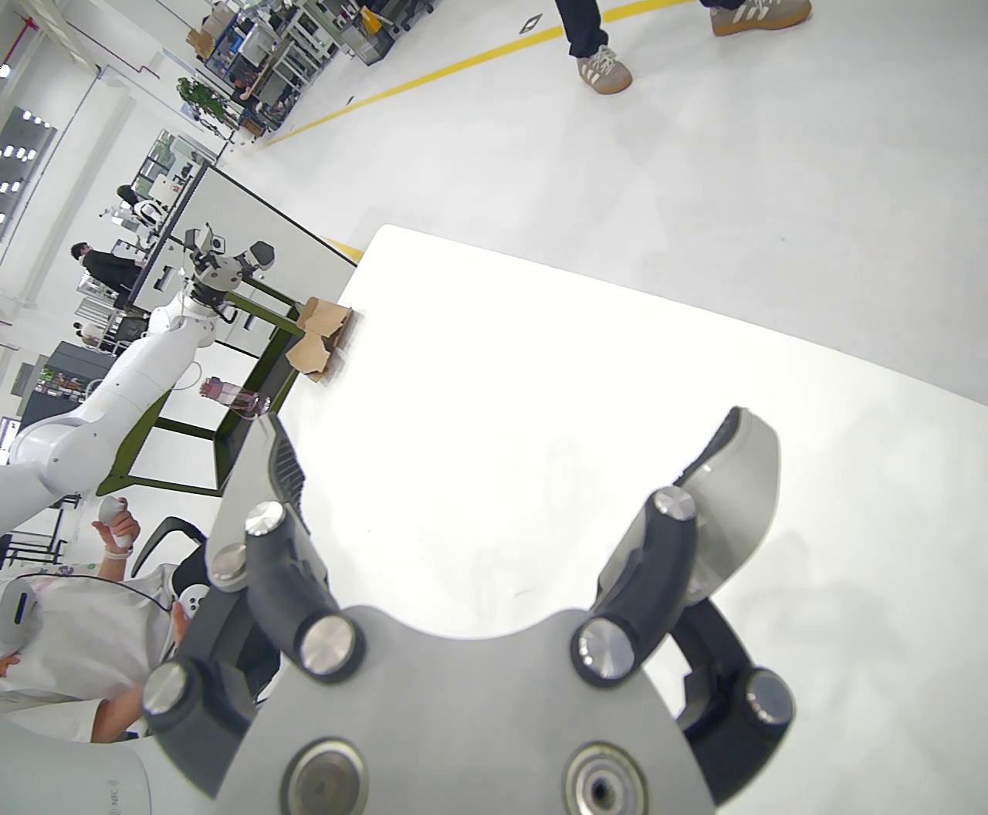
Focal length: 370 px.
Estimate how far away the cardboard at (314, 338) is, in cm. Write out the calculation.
True span ≈ 14.3 cm
Opposite edges: (300, 372), (330, 302)
Span in pixels = √((330 - 300)² + (372 - 302)²) = 76 px
Distance from the camera = focal length × true span / span in pixels = 370 × 14.3 / 76 = 69.6 cm
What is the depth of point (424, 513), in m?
0.436
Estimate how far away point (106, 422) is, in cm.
57.8
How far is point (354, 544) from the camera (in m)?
0.495
